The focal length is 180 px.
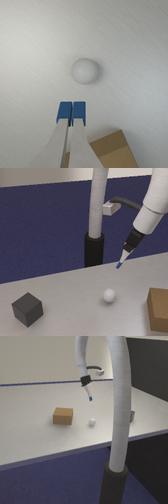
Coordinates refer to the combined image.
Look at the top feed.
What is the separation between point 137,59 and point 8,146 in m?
0.26

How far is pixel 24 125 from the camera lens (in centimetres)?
30.1

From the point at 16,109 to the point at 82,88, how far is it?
0.11m

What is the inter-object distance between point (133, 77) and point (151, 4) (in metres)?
0.12

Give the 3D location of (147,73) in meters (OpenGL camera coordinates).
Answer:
(0.103, 0.017, -0.280)

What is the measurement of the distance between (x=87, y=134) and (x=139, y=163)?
0.10 metres

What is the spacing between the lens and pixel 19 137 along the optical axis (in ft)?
1.00

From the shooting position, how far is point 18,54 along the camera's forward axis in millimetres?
285

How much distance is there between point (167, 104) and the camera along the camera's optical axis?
0.938ft

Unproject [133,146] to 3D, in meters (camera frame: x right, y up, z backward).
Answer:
(0.085, -0.107, -0.299)

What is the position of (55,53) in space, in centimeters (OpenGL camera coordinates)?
(-4.5, 4.8, -28.2)

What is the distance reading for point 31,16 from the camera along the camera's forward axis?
0.28 meters

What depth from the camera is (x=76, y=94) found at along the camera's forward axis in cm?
29.0

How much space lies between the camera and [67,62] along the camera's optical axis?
28.3cm

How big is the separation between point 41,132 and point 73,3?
0.704ft

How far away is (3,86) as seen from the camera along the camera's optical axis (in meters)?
0.29

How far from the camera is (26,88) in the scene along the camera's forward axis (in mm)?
292
